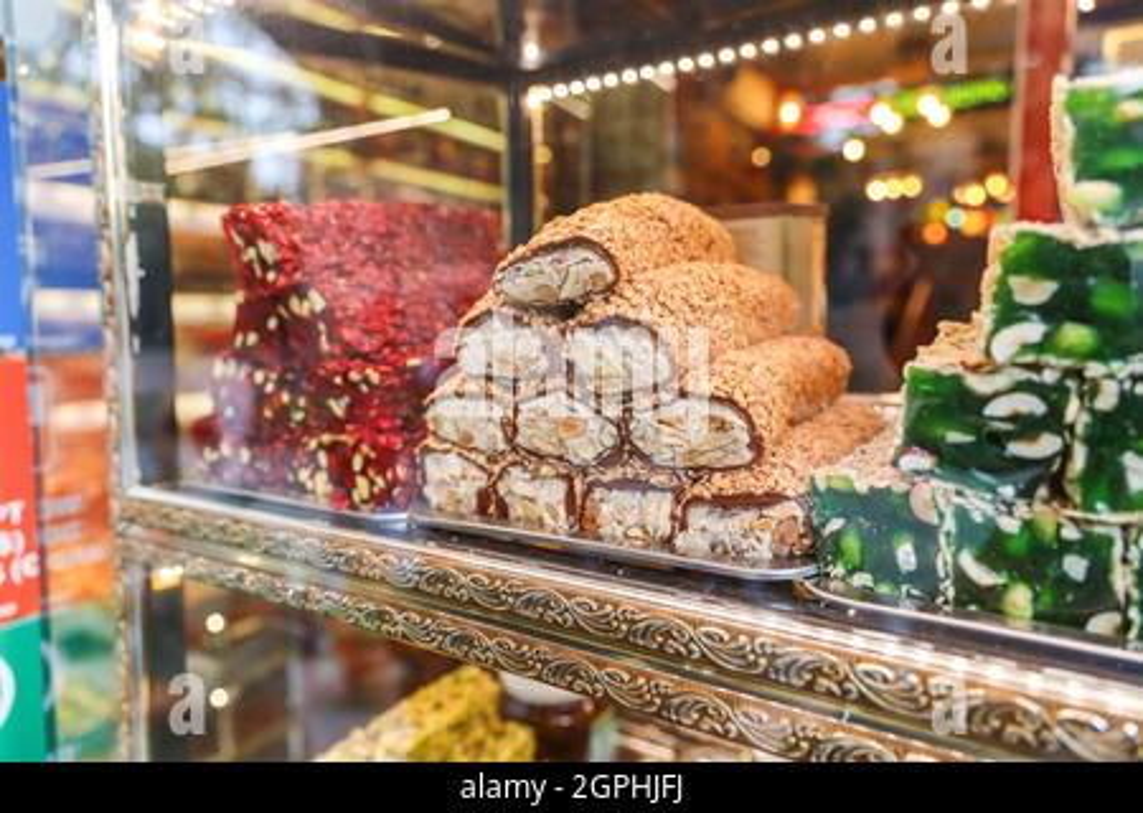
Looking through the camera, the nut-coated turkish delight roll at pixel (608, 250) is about 0.576 m away.
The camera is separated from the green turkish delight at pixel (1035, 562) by 0.488 m.
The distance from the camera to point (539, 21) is 0.689 m.
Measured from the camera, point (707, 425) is 0.556 m away.
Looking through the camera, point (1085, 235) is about 0.468 m away.
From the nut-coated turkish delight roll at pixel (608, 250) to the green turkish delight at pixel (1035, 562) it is 0.217 m.
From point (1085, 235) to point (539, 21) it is 0.328 m.
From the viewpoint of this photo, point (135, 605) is 0.766 m away.
